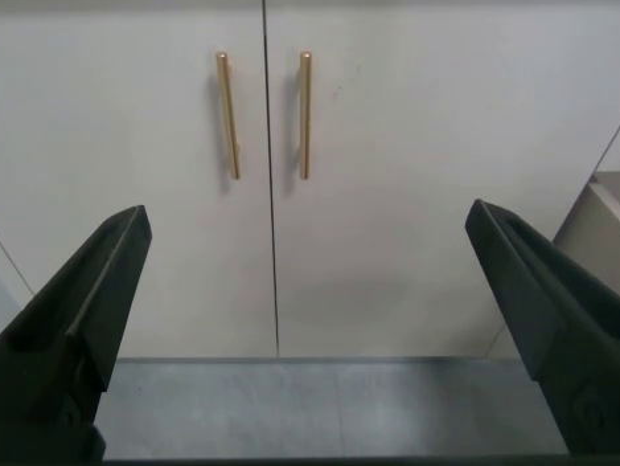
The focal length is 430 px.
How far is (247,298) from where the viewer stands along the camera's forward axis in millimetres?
678

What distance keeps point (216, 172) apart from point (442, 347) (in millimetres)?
528

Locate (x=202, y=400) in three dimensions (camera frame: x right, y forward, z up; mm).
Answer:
(-206, 803, -320)

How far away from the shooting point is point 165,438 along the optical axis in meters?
0.758

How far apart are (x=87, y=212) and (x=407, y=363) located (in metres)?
0.659

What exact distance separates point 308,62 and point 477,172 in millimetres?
250

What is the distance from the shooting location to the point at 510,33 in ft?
1.360

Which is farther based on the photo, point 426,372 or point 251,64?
point 426,372

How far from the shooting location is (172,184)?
52.3 centimetres

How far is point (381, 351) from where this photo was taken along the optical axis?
0.805m

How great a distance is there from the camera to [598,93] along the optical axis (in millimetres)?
461

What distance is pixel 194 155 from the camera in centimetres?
49.6

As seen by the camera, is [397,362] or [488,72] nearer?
[488,72]

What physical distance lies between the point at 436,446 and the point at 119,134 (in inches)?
28.87

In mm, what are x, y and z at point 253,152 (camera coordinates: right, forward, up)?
(-67, 496, 93)

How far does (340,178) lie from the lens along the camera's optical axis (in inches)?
20.73

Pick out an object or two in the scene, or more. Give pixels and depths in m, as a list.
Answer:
- cabinet doors [280, 192]: 0.538 m

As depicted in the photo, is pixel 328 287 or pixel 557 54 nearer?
pixel 557 54
